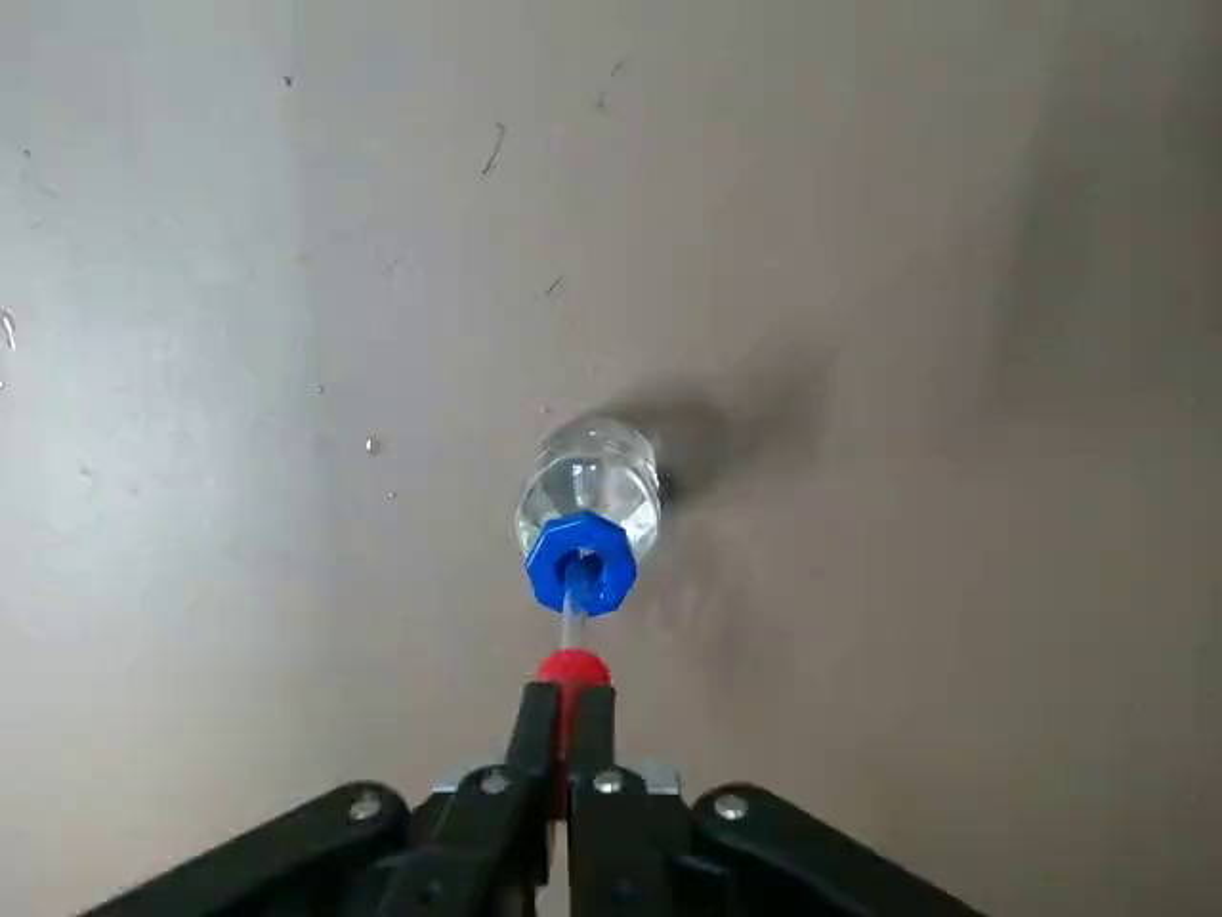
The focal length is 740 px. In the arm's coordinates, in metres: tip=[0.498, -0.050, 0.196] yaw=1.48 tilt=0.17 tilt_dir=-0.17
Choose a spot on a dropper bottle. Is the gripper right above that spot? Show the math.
Dropper bottle: at (589, 512)
Going straight down, the gripper lands at: (592, 550)
Offset right in the image ≈ -0.001 m
Offset up in the image ≈ 0.011 m
Image right, in the arm's axes = (cos(yaw), sin(yaw)) = (cos(1.48), sin(1.48)) = (0.091, 0.996)
Image up, in the arm's axes = (-sin(yaw), cos(yaw)) = (-0.996, 0.091)
Move = offset right * image right + offset up * image up = -0.001 * (0.091, 0.996) + 0.011 * (-0.996, 0.091) = (-0.011, 0.000) m
Goal = tip + move = (0.498, -0.050) + (-0.011, 0.000) = (0.487, -0.050) m
Distance to move = sqrt((-0.011)^2 + 0.000^2) = 0.011 m
Lined up (within 0.02 m)? 0.011 < 0.02, so yes
